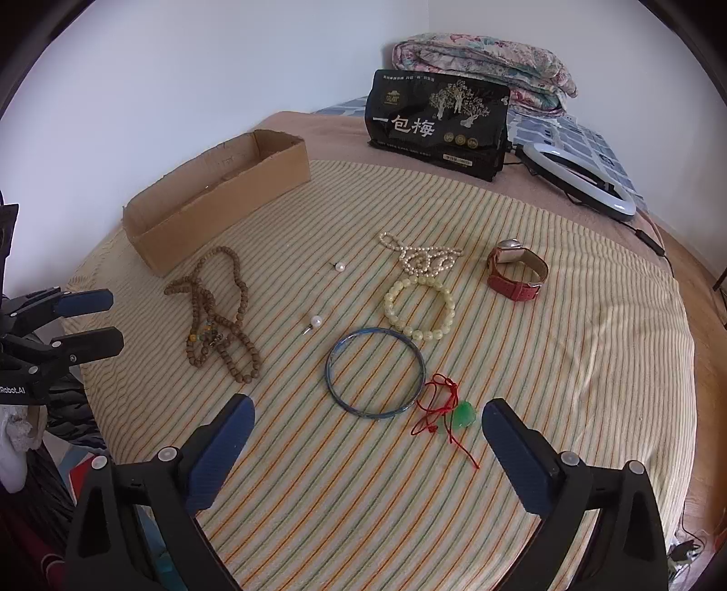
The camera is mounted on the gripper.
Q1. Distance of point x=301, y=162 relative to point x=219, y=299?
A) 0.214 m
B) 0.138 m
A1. A)

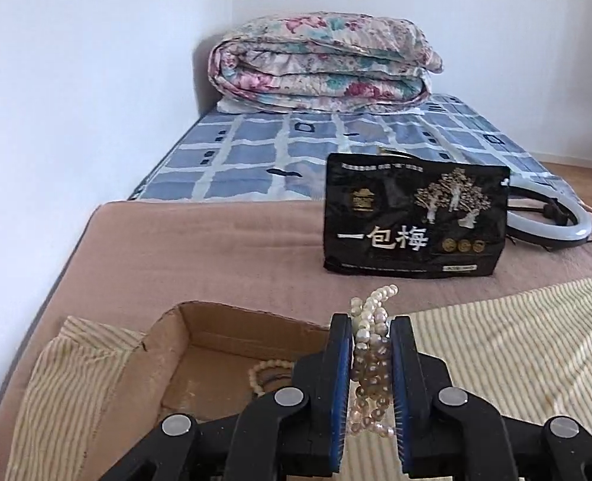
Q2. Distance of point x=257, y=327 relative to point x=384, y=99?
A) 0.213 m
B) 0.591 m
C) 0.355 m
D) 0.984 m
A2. D)

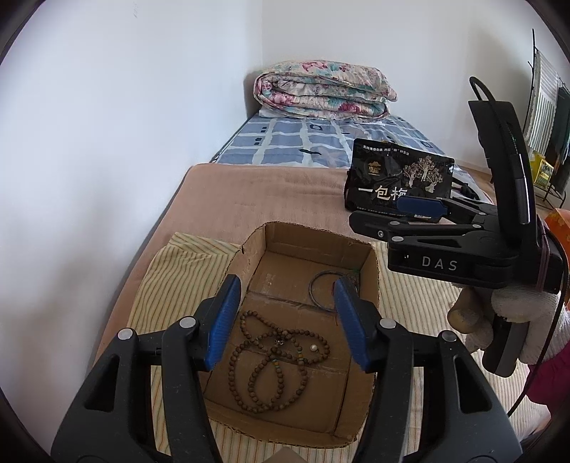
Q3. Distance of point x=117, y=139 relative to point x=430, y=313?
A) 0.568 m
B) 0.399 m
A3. A)

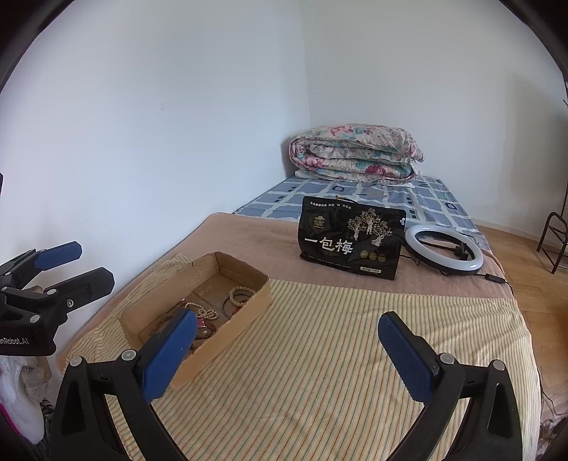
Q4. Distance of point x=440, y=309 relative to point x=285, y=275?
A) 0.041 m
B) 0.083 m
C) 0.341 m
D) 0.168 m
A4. C)

